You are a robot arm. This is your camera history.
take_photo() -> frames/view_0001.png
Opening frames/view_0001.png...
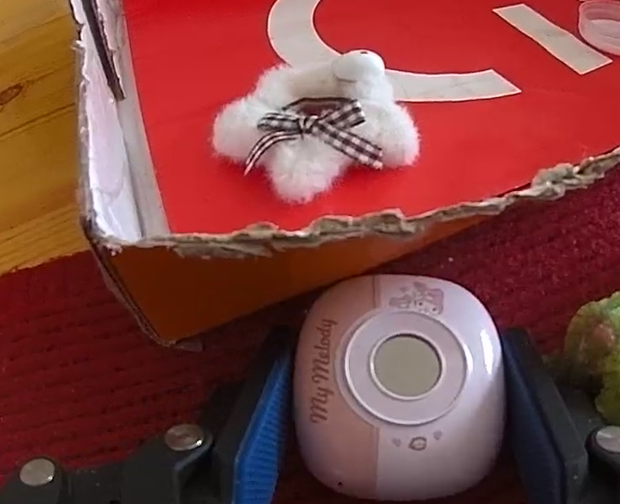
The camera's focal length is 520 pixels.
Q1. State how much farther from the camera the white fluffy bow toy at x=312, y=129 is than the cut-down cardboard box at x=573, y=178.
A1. 0.038 m

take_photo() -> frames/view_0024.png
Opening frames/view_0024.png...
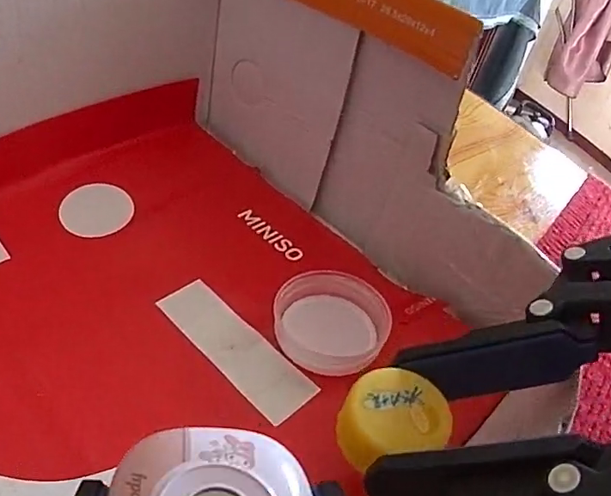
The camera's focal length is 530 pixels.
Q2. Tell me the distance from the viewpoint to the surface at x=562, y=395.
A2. 0.136 m

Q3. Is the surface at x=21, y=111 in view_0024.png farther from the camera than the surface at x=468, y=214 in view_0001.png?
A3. Yes

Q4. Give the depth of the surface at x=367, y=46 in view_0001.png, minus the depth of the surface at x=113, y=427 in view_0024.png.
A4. 0.058 m

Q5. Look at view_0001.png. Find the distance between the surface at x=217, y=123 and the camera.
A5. 0.155 m

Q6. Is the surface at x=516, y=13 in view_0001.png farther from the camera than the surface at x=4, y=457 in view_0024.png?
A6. Yes

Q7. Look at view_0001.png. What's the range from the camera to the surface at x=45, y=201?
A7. 0.171 m

